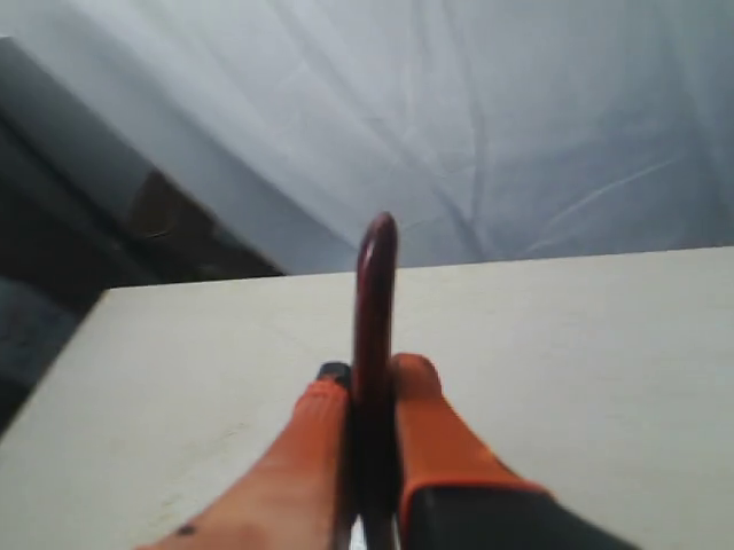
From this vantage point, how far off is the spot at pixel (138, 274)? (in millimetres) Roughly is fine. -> 1067
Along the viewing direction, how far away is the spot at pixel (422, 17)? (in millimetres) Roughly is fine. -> 471
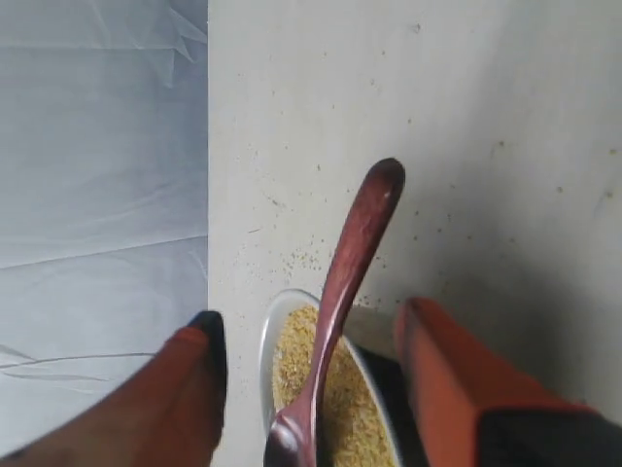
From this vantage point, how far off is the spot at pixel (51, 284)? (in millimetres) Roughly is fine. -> 589
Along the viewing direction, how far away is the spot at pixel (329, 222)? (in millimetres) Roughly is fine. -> 283
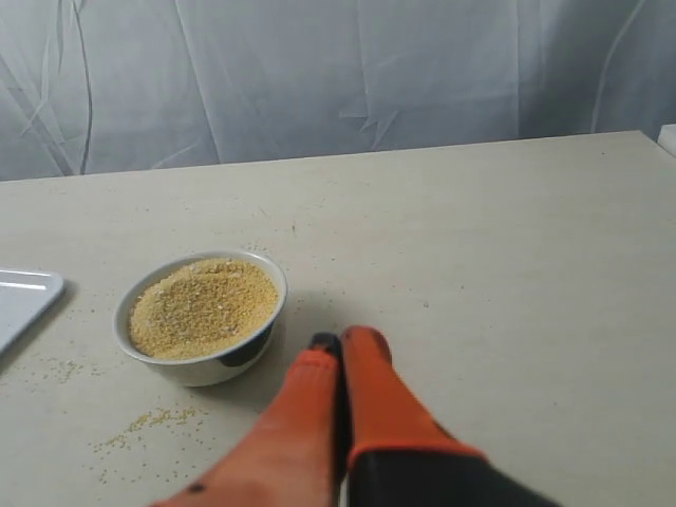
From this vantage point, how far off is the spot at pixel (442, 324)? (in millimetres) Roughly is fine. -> 418
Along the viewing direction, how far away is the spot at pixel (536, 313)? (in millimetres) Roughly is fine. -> 419
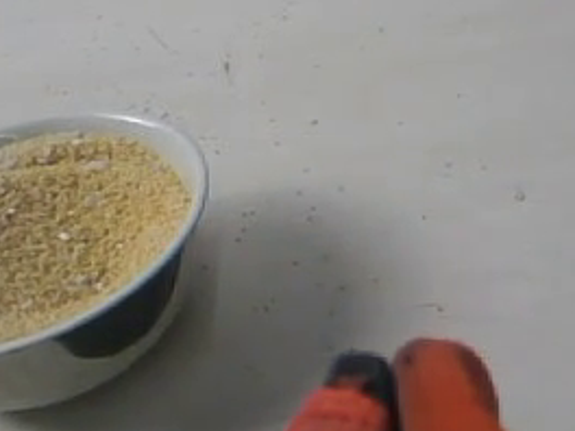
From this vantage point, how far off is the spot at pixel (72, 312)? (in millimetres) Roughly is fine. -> 350
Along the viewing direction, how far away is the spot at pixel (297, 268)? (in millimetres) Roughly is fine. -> 403
